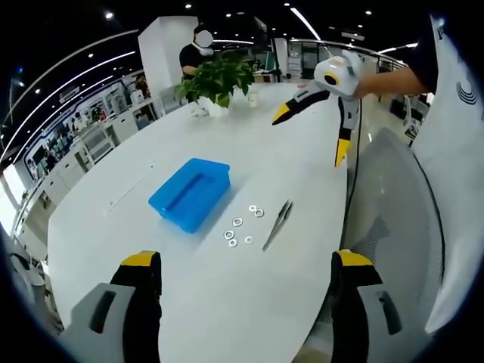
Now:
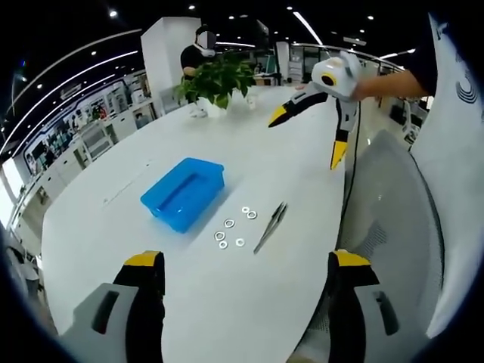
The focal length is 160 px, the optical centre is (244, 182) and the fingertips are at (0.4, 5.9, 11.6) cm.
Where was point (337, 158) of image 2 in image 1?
[341, 156]
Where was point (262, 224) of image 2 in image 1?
[270, 222]
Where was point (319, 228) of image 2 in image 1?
[324, 225]
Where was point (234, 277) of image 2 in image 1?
[244, 274]
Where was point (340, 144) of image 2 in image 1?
[343, 142]
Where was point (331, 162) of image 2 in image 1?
[335, 160]
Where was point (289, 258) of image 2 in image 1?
[296, 254]
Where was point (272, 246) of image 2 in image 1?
[280, 243]
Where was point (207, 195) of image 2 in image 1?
[214, 195]
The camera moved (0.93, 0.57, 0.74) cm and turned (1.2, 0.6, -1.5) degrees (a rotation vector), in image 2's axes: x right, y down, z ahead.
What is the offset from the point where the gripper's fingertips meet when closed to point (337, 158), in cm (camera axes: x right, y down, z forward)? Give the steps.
In image 1: (341, 156)
Lens distortion: too large to triangulate
Estimated depth ≈ 22.2 cm
Right of the camera ≈ 14.9 cm
Down from the camera ≈ -3.8 cm
From the fingertips = (right, down, depth) - fingertips = (14.9, -3.8, 22.2) - (0.4, 5.9, 11.6) = (14.5, -9.7, 10.6) cm
Between the fingers? no
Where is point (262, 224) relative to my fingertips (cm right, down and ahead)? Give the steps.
In image 1: (270, 222)
Lens distortion: small
Without the rotation = (270, 222) rotated by (-1.2, -0.6, 1.5) degrees = (267, 226)
Disparity in x = 267 - 262 = 5 px, too small to triangulate
Estimated depth ≈ 28.7 cm
Right of the camera ≈ 3.4 cm
Down from the camera ≈ 7.9 cm
From the fingertips = (right, down, depth) - fingertips = (3.4, 7.9, 28.7) - (0.4, 5.9, 11.6) = (3.0, 2.0, 17.1) cm
Between the fingers? no
